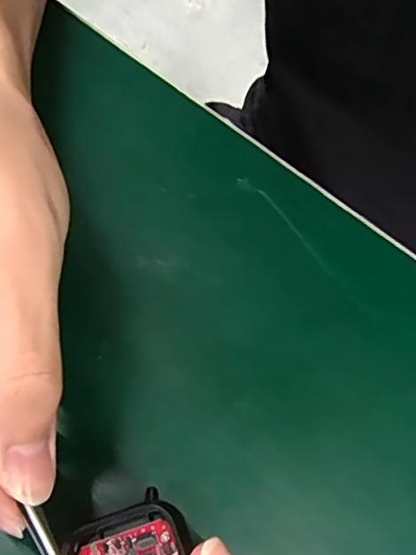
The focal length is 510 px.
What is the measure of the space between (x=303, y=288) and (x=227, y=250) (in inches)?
1.30

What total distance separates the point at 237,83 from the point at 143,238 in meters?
1.19

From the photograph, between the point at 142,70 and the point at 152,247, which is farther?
the point at 142,70

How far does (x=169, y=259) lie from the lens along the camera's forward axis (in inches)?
7.98

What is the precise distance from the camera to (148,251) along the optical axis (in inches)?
7.98

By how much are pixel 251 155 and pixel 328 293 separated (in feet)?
0.25

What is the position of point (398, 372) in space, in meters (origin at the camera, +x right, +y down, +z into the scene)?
(0.067, 0.034, 0.181)

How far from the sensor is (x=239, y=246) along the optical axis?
209 mm

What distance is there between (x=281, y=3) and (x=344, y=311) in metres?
0.29

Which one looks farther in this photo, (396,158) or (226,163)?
(396,158)

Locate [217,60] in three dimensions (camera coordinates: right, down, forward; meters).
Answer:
(0.015, -0.493, 1.364)

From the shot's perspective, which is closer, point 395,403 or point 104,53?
point 395,403

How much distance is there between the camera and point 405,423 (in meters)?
0.17

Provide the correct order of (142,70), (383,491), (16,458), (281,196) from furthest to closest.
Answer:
(142,70) > (281,196) > (383,491) > (16,458)

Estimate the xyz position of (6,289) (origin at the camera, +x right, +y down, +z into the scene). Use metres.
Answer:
(-0.048, 0.003, 0.122)

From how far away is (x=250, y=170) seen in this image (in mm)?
232

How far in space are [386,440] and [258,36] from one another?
1326 mm

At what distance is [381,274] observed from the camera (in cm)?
20.2

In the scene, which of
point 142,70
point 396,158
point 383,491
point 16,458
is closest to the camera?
point 16,458

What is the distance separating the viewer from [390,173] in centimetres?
37.3

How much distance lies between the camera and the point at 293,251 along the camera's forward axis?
206 mm

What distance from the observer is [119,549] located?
0.12 m

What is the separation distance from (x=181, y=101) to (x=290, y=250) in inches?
3.69
